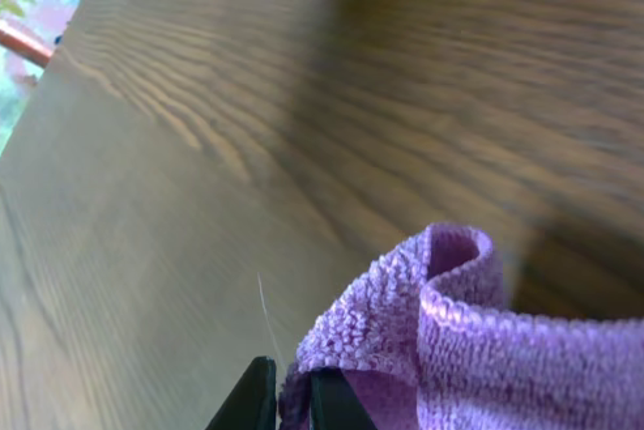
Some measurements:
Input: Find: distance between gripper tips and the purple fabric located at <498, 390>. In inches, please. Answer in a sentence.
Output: Distance from the claw tips to the purple fabric located at <498, 390> is estimated at 1.8 inches.
